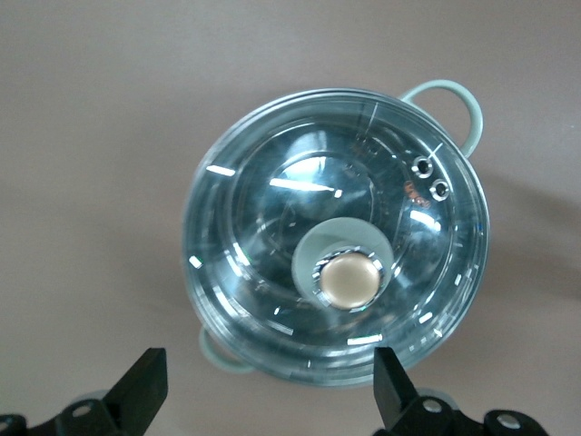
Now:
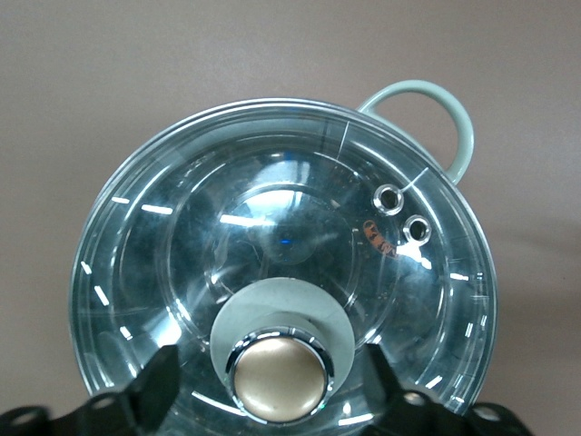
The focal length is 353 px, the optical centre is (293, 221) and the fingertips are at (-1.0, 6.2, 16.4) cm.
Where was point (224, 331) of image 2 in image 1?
[307, 253]
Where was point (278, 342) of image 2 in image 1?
[349, 257]
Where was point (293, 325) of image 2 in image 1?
[359, 245]
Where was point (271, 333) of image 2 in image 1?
[344, 251]
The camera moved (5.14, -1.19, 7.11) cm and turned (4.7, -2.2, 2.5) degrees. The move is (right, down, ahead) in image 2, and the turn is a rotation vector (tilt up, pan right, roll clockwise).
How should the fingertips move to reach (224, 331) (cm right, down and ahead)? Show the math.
Match in image 1: (307, 253)
Lens distortion: small
Corrected for the turn = (307, 253) rotated by (-4.7, 2.2, -2.5) degrees = (323, 282)
Disparity in x = 323 - 224 = 99 px
Pixels from centre = 323 - 293 = 30 px
Depth = (focal length * move right - pixels from centre * move ahead) / disparity = (353 * 5.14 - 30 * 7.11) / 99 = (1814.42 - 213.3) / 99 = 1601.12 / 99 = 16.2 cm
Right of the camera = (x - centre x) * depth / focal length = (224 - 293) * 16.2 / 353 = -3.2 cm
Down from the camera = (y - centre y) * depth / focal length = (331 - 221) * 16.2 / 353 = 5.0 cm
From the fingertips = (right, down, depth) - fingertips = (-3.2, 5.0, 16.2) - (-1.0, 6.2, 16.4) = (-2.2, -1.2, -0.2) cm
Between the fingers? maybe
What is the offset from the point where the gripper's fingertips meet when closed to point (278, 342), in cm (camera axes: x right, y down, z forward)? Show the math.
Match in image 1: (349, 257)
Lens distortion: small
Corrected for the turn = (349, 257) rotated by (-4.7, 2.2, -2.5) degrees = (366, 284)
Disparity in x = 366 - 278 = 88 px
Pixels from centre = 366 - 293 = 73 px
Depth = (focal length * move right - pixels from centre * move ahead) / disparity = (353 * 5.14 - 73 * 7.11) / 88 = (1814.42 - 519.03) / 88 = 1295.39 / 88 = 14.7 cm
Right of the camera = (x - centre x) * depth / focal length = (278 - 293) * 14.7 / 353 = -0.6 cm
Down from the camera = (y - centre y) * depth / focal length = (342 - 221) * 14.7 / 353 = 5.0 cm
From the fingertips = (right, down, depth) - fingertips = (-0.6, 5.0, 14.7) - (-1.0, 6.2, 16.4) = (0.4, -1.2, -1.7) cm
Between the fingers? maybe
